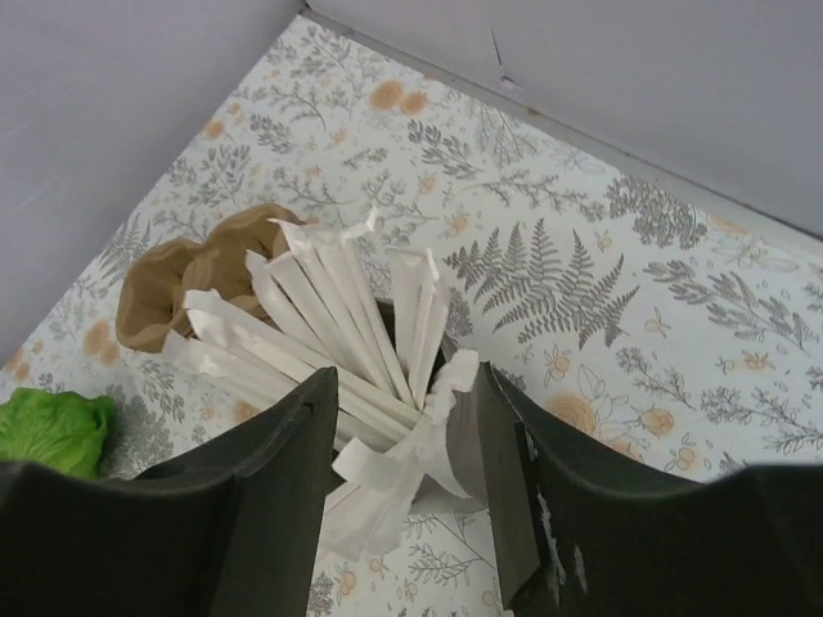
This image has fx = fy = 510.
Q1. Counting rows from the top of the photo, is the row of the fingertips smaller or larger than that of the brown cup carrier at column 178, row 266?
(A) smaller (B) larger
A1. (B)

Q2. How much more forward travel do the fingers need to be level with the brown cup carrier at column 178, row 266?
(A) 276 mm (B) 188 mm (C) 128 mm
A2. (A)

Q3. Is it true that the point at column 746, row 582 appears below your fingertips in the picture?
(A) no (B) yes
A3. (B)

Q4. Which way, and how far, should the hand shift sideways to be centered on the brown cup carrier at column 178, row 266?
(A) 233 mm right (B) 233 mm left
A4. (B)

